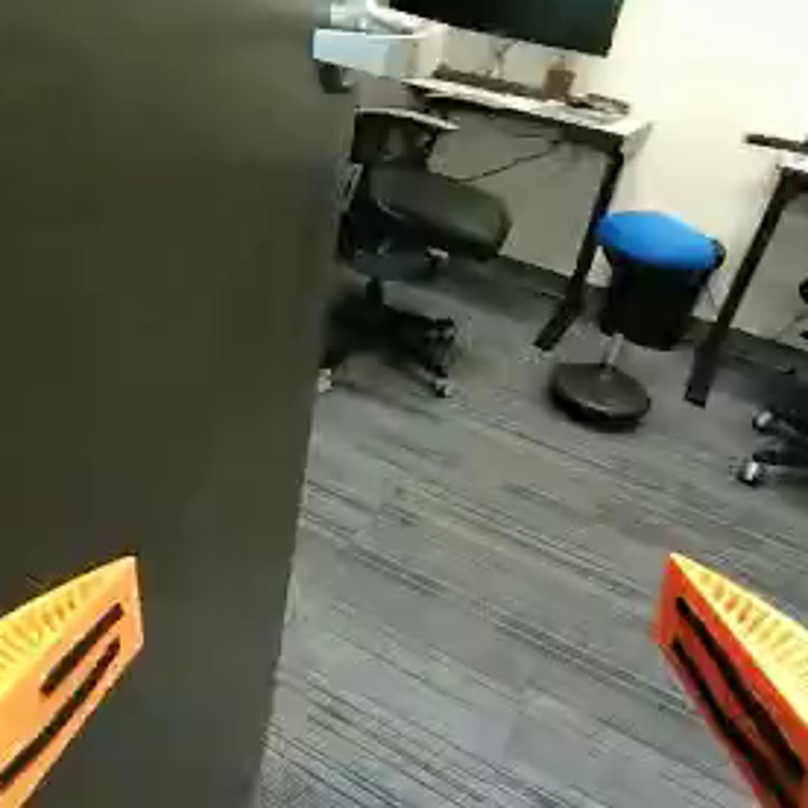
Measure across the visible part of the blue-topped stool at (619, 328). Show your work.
True size: about 60.5 cm
Edges: (576, 416), (673, 219)
Size in the image = sqrt((673 - 576)^2 + (416 - 219)^2) = 220 px
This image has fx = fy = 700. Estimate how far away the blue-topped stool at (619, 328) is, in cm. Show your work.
Depth = focal length * true size / size in the image = 700 * 60.5 / 220 = 192.5 cm
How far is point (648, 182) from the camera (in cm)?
270.6
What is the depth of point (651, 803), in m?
1.108
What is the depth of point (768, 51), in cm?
234.6
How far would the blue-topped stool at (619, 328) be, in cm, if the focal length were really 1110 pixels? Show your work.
Depth = focal length * true size / size in the image = 1110 * 60.5 / 220 = 305.2 cm
